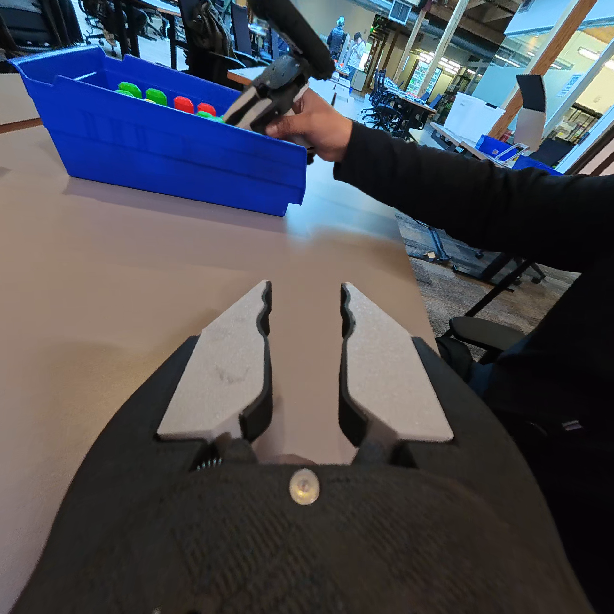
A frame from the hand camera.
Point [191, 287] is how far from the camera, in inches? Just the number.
9.7
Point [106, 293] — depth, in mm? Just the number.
216
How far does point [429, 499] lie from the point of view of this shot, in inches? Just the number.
1.9
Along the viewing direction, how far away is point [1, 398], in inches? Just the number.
5.9
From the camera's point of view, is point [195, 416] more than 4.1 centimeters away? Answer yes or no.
Yes.
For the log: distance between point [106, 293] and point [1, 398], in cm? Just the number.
9.3
